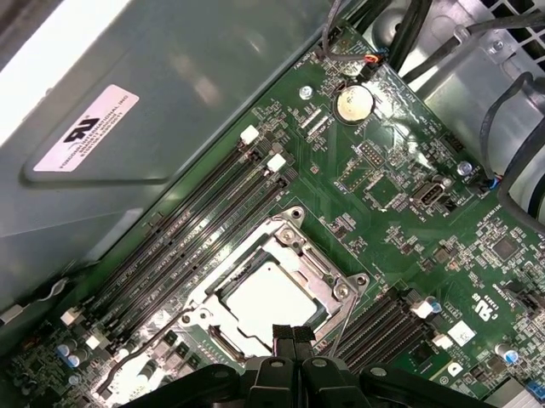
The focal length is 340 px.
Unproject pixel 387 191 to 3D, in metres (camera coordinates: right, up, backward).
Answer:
(0.067, 0.010, -0.195)

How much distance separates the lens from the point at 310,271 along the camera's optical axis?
0.638 ft

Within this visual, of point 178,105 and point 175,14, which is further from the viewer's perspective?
point 178,105

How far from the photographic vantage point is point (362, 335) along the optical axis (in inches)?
7.92

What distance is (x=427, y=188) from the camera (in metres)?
0.187

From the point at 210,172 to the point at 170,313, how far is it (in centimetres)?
9.0

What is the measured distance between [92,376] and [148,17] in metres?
0.225

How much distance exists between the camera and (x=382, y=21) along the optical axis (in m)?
0.201

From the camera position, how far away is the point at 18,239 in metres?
0.112

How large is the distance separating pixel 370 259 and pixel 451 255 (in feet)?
0.158

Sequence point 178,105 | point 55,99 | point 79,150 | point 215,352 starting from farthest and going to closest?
point 215,352 → point 178,105 → point 79,150 → point 55,99

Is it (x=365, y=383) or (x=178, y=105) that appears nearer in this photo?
(x=365, y=383)

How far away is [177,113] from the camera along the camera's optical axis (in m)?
0.126

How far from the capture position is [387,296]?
19.9 centimetres

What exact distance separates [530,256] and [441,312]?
0.061 metres

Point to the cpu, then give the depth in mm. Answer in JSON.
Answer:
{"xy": [267, 297], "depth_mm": 196}

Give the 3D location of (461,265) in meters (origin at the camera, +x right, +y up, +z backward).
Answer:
(0.112, -0.034, -0.198)

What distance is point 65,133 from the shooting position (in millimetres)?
82
